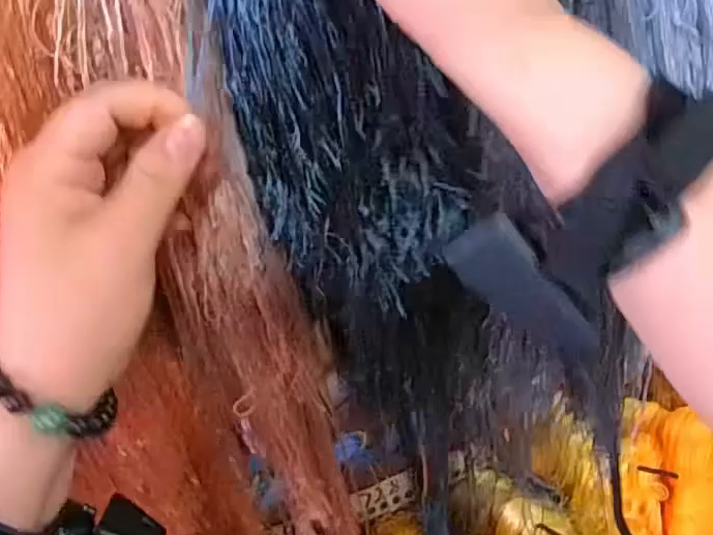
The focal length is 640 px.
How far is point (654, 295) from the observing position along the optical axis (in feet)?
0.716

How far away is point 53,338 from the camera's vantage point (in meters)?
0.203

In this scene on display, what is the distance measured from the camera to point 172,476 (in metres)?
0.379

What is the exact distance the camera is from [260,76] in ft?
0.879

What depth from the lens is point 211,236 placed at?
316 millimetres

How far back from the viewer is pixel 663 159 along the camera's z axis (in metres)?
0.189

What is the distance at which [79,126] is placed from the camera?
0.668 ft

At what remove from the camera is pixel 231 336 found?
0.349 m
